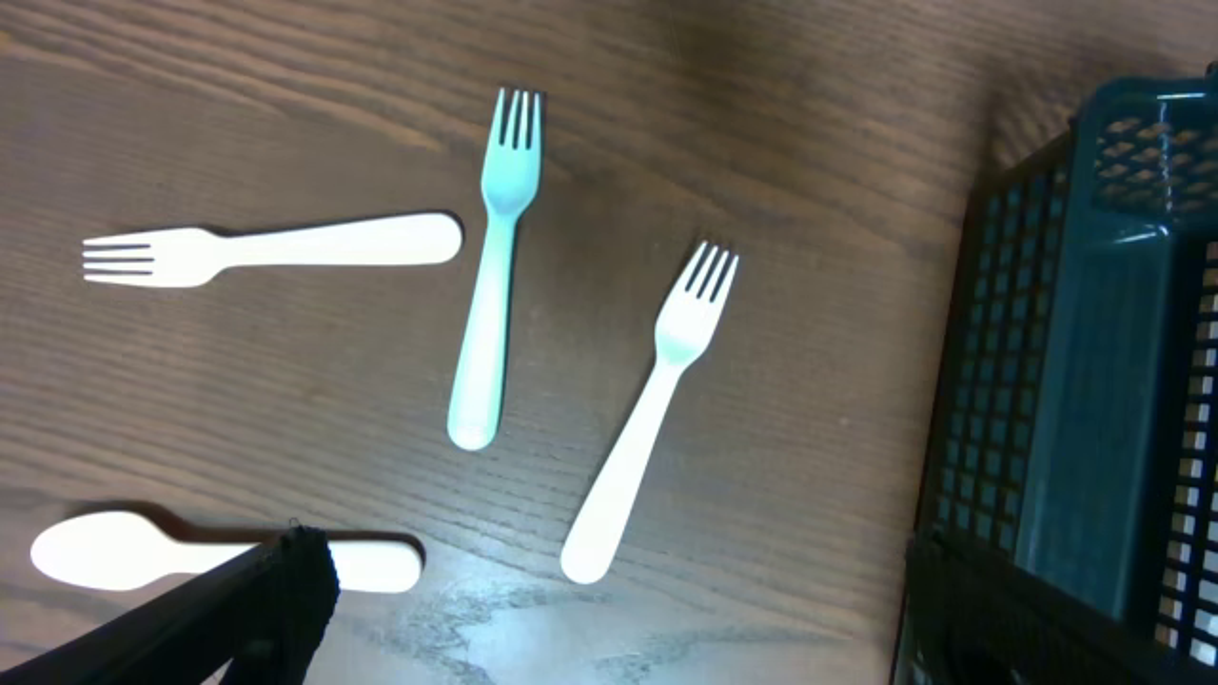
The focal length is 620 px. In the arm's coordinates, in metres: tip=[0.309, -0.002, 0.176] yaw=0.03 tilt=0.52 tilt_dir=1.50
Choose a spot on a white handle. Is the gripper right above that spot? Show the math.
White handle: pixel (598, 529)
Where the gripper would land: (587, 442)
Error right in the image ≈ 0.005 m
Error up in the image ≈ -0.039 m
Image right, in the arm's axes = (cos(yaw), sin(yaw)) = (cos(0.03), sin(0.03)) = (1.000, 0.030)
Image up, in the arm's axes = (-sin(yaw), cos(yaw)) = (-0.030, 1.000)
Move = error right × image right + error up × image up = 0.005 × (1.000, 0.030) + (-0.039) × (-0.030, 1.000) = (0.006, -0.039) m
Target = tip + move = (0.309, -0.002) + (0.006, -0.039) = (0.315, -0.041) m
Distance to move = √(0.006² + (-0.039)²) = 0.039 m
Lined up (within 0.02 m)? 0.039 ≥ 0.02, so no
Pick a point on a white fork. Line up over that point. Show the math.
White fork: pixel (176, 257)
Where the gripper would land: (587, 442)
Error right in the image ≈ -0.187 m
Error up in the image ≈ 0.080 m
Image right, in the arm's axes = (cos(yaw), sin(yaw)) = (cos(0.03), sin(0.03)) = (1.000, 0.030)
Image up, in the arm's axes = (-sin(yaw), cos(yaw)) = (-0.030, 1.000)
Move = error right × image right + error up × image up = -0.187 × (1.000, 0.030) + 0.080 × (-0.030, 1.000) = (-0.189, 0.074) m
Target = tip + move = (0.309, -0.002) + (-0.189, 0.074) = (0.120, 0.072) m
Distance to move = √((-0.189)² + 0.074²) = 0.203 m
Lined up before the move (within 0.02 m)? 0.203 ≥ 0.02, so no
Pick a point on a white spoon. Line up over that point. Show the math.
White spoon: pixel (103, 550)
Where the gripper would land: (587, 442)
Error right in the image ≈ -0.211 m
Error up in the image ≈ -0.049 m
Image right, in the arm's axes = (cos(yaw), sin(yaw)) = (cos(0.03), sin(0.03)) = (1.000, 0.030)
Image up, in the arm's axes = (-sin(yaw), cos(yaw)) = (-0.030, 1.000)
Move = error right × image right + error up × image up = -0.211 × (1.000, 0.030) + (-0.049) × (-0.030, 1.000) = (-0.210, -0.055) m
Target = tip + move = (0.309, -0.002) + (-0.210, -0.055) = (0.099, -0.057) m
Distance to move = √((-0.210)² + (-0.055)²) = 0.217 m
Lined up before the move (within 0.02 m)? 0.217 ≥ 0.02, so no
